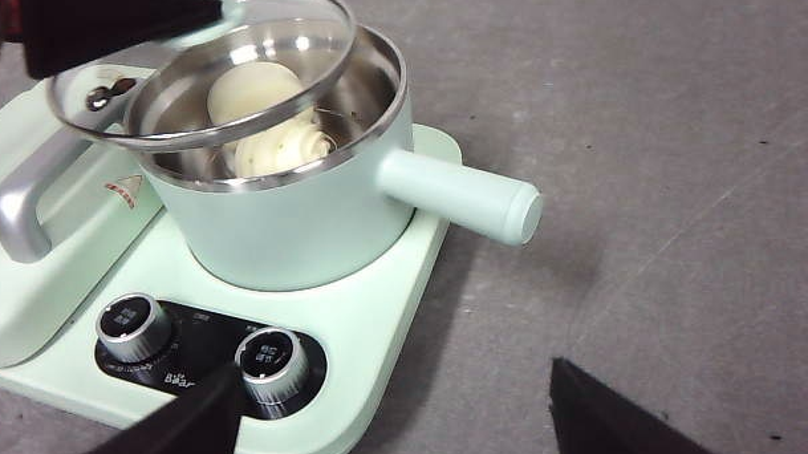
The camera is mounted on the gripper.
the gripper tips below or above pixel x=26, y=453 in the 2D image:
above
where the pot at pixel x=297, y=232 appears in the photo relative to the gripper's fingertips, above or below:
above
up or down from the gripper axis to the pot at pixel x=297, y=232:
down
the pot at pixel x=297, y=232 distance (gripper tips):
19.6 centimeters
